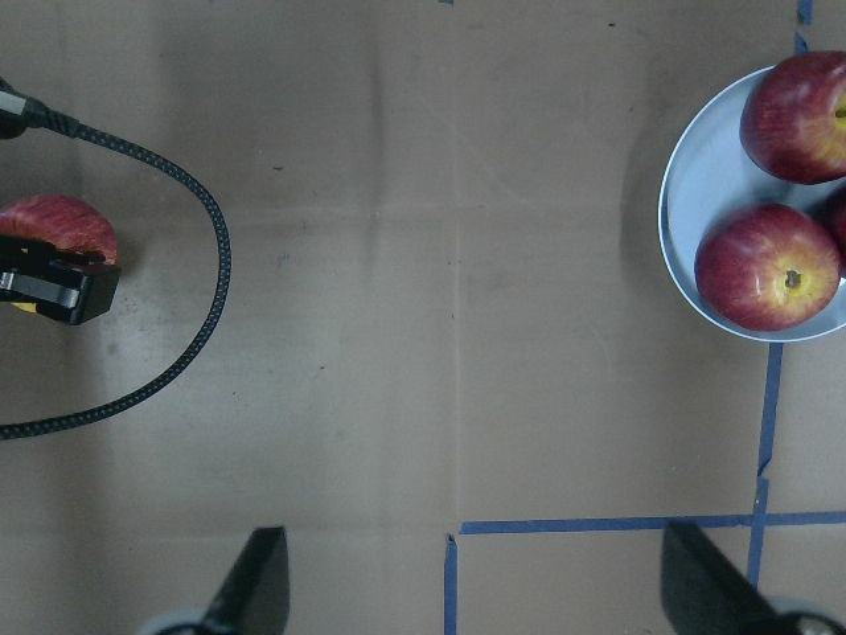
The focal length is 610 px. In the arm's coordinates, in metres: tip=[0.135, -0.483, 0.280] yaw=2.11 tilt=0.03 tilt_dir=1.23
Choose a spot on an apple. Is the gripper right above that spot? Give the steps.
Apple: at (768, 263)
Where the gripper would land: (438, 349)
Error right in the picture ≈ 0.196 m
Error up in the picture ≈ 0.060 m
Picture right, in the arm's axes = (cos(yaw), sin(yaw)) = (cos(2.11), sin(2.11)) = (-0.513, 0.858)
Picture up, in the arm's axes = (-sin(yaw), cos(yaw)) = (-0.858, -0.513)
Move = error right × picture right + error up × picture up = 0.196 × (-0.513, 0.858) + 0.060 × (-0.858, -0.513) = (-0.152, 0.137) m
New position = tip + move = (0.135, -0.483) + (-0.152, 0.137) = (-0.017, -0.346) m
Length of the move = √((-0.152)² + 0.137²) = 0.205 m
Lined up (within 0.02 m)? 0.205 ≥ 0.02, so no
